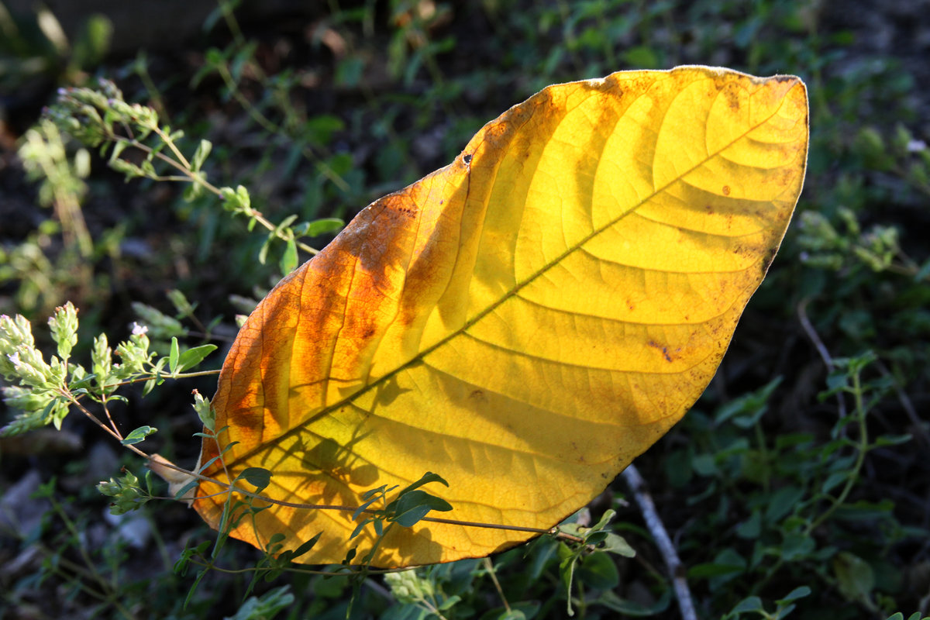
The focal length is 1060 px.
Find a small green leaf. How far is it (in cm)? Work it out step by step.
Location: (415, 507)
Opposite edges: (386, 509), (447, 502)
Size in the image = √((447 - 386)² + (509 - 502)²) = 61 px
Physical size ≈ 1.2 cm
Distance from the camera = focal length · physical size / size in the image = 1060 · 1.2 / 61 = 20.9 cm
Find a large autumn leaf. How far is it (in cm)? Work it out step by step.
Location: (516, 313)
Opposite edges: (209, 522), (804, 99)
Size in the image = √((804 - 209)² + (522 - 99)²) = 730 px
Physical size ≈ 14.4 cm
Distance from the camera = focal length · physical size / size in the image = 1060 · 14.4 / 730 = 20.9 cm
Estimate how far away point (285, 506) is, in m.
0.217
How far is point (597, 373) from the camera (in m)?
0.208
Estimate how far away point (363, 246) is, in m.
0.203
